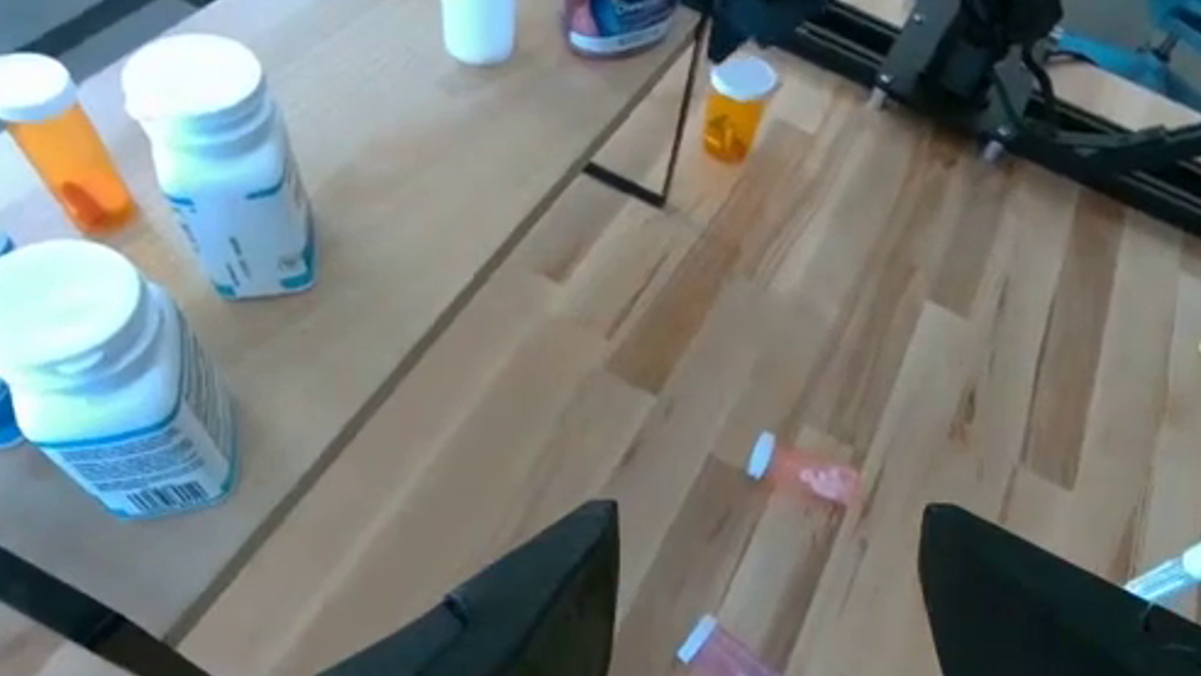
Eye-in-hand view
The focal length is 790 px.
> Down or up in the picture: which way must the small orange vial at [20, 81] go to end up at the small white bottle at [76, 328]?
down
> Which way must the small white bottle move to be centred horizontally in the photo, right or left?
right
